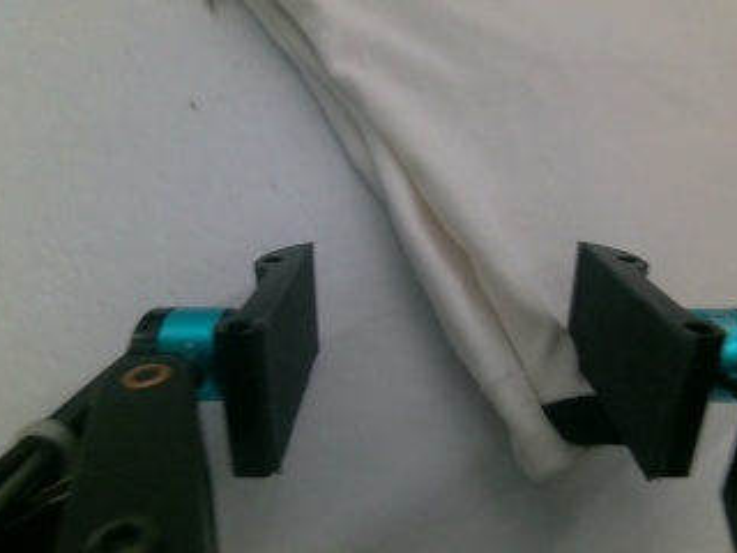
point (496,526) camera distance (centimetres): 9.4
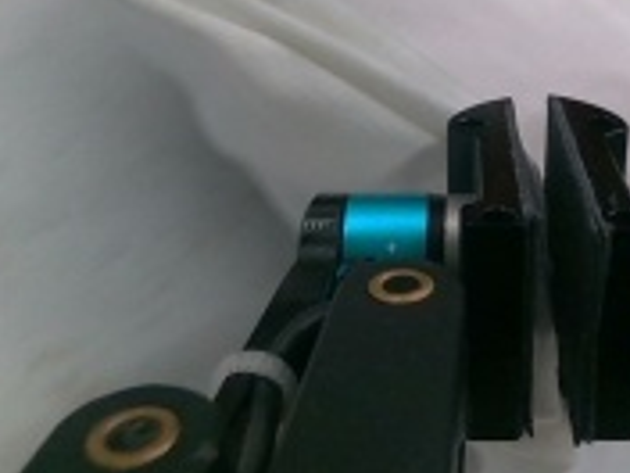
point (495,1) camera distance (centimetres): 28.0
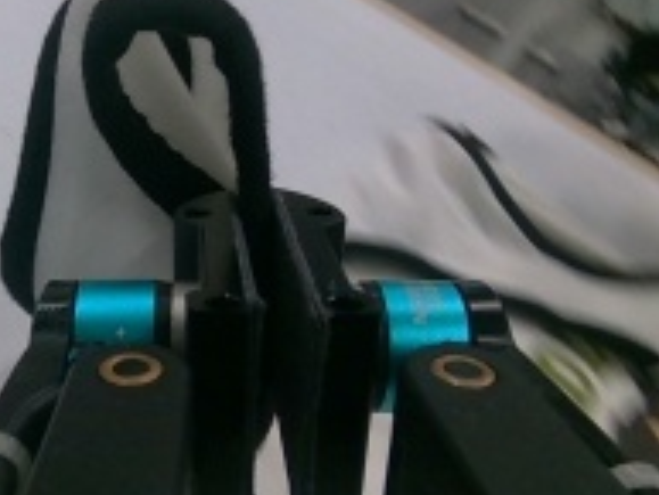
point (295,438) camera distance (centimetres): 9.3
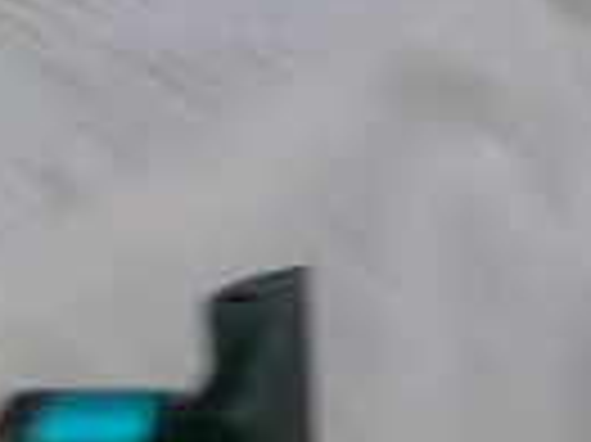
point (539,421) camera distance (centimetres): 19.7
